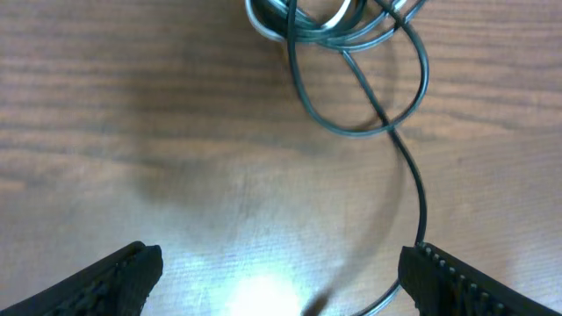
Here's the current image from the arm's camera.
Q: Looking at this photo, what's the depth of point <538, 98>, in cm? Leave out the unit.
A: 24
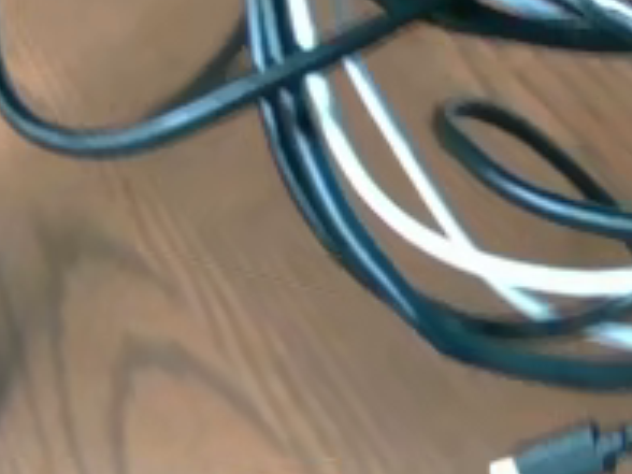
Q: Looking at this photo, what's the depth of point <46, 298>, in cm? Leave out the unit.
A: 54
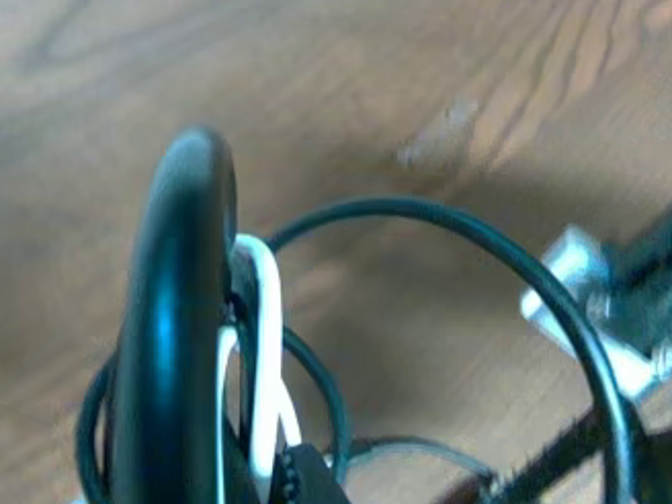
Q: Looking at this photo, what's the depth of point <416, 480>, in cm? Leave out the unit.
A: 36
